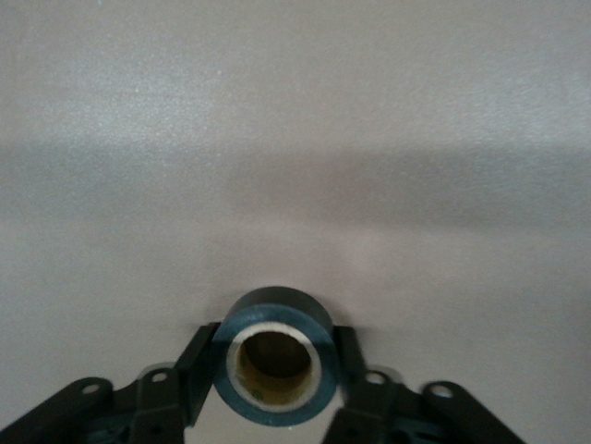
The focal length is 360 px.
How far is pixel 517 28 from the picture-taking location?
0.123 meters

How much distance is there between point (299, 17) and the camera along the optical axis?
12.7cm

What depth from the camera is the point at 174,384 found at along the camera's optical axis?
0.367 ft

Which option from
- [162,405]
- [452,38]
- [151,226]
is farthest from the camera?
[151,226]

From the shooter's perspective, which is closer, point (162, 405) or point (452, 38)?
point (162, 405)

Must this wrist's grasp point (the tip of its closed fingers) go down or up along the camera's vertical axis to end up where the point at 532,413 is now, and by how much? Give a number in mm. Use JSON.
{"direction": "down", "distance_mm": 19}

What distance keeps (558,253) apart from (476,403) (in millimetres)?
74

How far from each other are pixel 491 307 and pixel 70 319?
18.1 cm

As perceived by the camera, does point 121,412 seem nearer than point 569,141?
Yes

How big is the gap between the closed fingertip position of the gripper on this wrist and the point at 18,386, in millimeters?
123

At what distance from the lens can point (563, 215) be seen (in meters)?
0.135

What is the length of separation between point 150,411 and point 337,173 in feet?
0.321

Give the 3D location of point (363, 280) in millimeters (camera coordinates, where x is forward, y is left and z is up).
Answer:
(146, -26, -22)

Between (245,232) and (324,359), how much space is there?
0.192 feet

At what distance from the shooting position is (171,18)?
130 millimetres

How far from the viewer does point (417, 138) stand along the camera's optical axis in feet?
0.436

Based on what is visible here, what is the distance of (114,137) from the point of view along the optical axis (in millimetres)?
140

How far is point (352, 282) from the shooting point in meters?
0.146

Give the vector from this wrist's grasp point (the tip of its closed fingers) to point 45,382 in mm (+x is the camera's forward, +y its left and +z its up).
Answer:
(3, 109, -11)

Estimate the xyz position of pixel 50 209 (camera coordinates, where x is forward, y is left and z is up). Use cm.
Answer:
(14.9, 10.4, 0.7)

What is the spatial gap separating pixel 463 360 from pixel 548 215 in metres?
0.068

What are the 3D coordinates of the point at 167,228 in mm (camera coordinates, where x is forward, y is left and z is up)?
(147, 54, -1)

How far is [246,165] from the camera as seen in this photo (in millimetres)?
139

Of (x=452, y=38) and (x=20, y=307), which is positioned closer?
(x=452, y=38)

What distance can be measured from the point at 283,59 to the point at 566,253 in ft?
0.431

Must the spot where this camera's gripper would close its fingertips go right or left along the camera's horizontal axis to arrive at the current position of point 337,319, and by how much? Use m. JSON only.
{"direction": "right", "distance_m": 0.027}

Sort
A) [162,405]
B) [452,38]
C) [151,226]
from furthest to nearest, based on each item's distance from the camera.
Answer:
[151,226] → [452,38] → [162,405]
